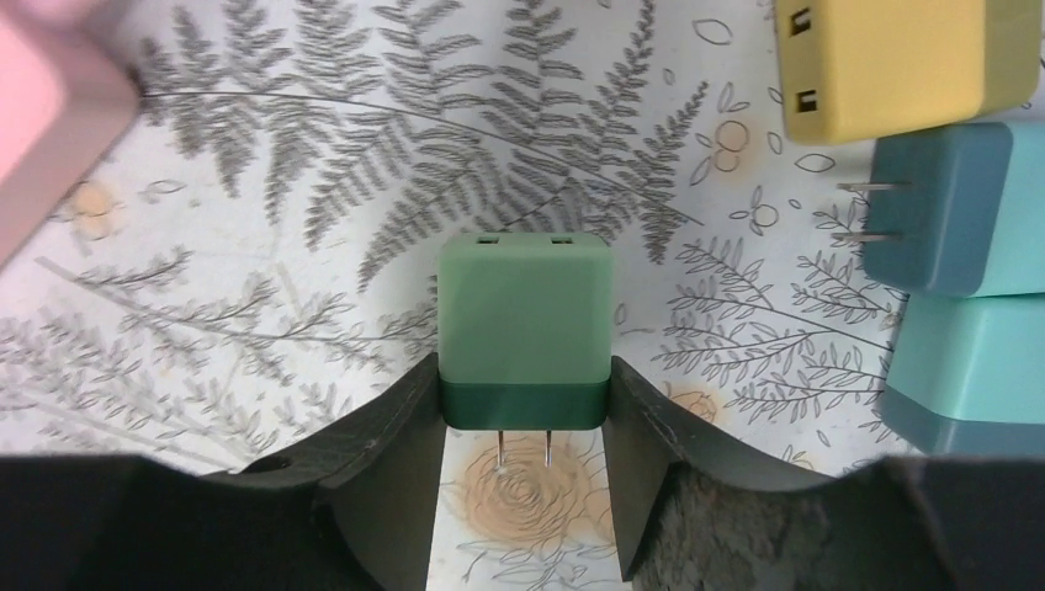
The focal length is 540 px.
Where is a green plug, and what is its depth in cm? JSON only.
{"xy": [524, 282], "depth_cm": 11.8}
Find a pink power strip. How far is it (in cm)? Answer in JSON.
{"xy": [67, 91], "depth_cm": 11.4}
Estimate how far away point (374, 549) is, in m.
0.075
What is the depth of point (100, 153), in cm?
14.0
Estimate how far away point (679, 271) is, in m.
0.153
